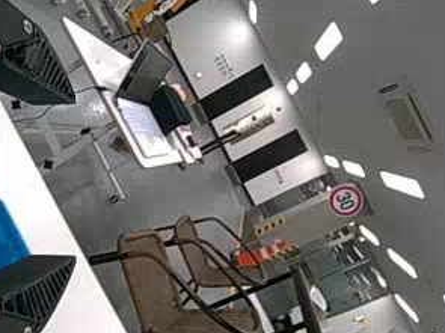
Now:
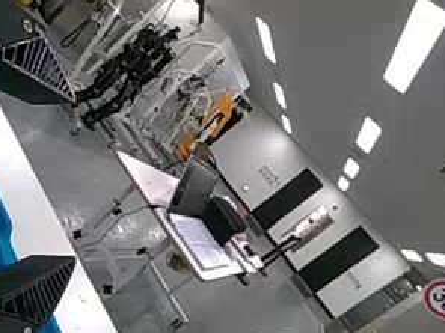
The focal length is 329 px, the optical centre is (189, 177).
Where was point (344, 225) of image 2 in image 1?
[283, 126]
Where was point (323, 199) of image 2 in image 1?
[270, 99]
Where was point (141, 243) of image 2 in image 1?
[83, 120]
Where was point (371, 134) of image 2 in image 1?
[332, 42]
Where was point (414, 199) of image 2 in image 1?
[349, 113]
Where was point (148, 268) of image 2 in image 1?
[90, 146]
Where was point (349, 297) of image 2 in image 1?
[271, 189]
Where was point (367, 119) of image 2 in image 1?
[332, 25]
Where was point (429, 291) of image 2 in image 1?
[334, 193]
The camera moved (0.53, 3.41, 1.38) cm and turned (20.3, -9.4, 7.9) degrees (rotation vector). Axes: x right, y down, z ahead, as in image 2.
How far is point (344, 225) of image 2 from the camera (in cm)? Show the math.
Same point in image 1: (283, 126)
Lens distortion: small
Corrected for the turn = (283, 126) rotated by (-20.3, 9.4, -7.9) degrees = (345, 227)
Shift in y = 227 - 225 = 2 px, too small to triangulate
Depth ≈ 762.7 cm
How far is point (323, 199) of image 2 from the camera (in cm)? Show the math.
Same point in image 1: (270, 99)
Lens distortion: small
Corrected for the turn = (270, 99) rotated by (-20.3, 9.4, -7.9) degrees = (324, 202)
Shift in y = 202 - 199 = 3 px, too small to triangulate
Depth ≈ 761.4 cm
